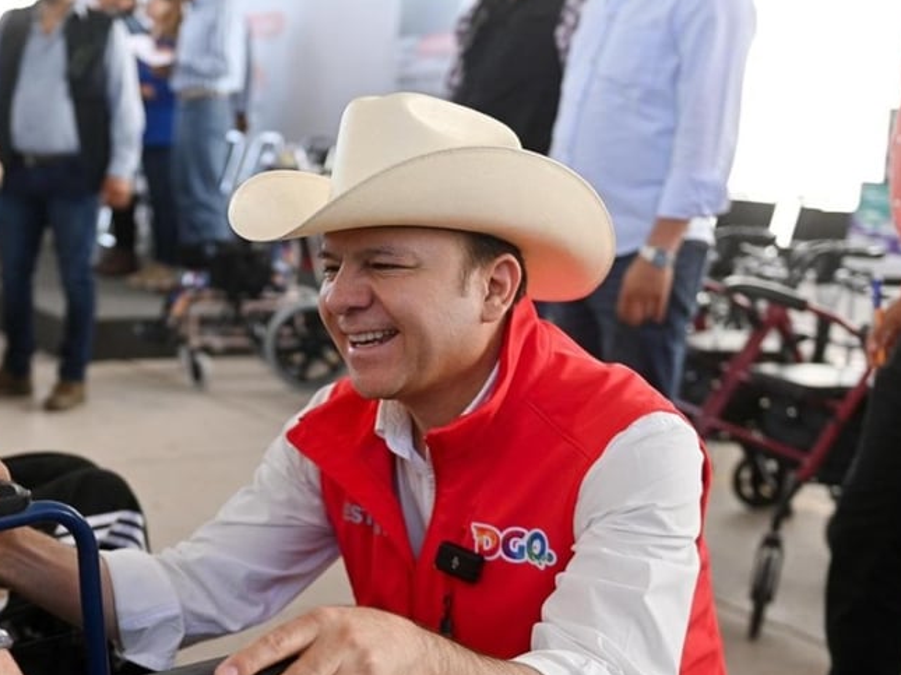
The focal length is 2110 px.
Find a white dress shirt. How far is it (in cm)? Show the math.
Location: (572, 633)
Edge pixels: (105, 556), (692, 598)
Size in the image = √((692 - 105)² + (598 - 556)²) = 589 px
Real size ≈ 65.8 cm
Distance from the camera = focal length · real size / size in the image = 2110 · 65.8 / 589 = 235.7 cm
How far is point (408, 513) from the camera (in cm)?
255.0
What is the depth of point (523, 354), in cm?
248.5
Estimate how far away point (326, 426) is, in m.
2.617
